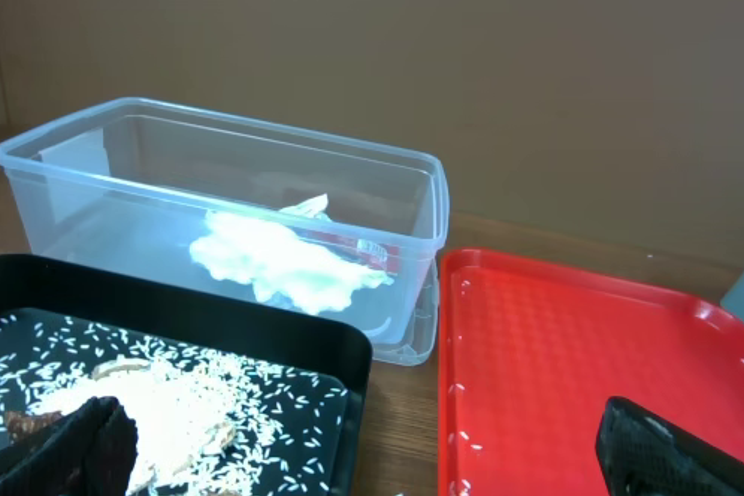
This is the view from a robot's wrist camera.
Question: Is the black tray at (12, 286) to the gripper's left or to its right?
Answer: left

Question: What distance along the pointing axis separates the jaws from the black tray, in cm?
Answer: 22cm

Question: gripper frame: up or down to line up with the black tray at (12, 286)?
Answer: down

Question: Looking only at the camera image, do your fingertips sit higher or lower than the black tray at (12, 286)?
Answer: lower

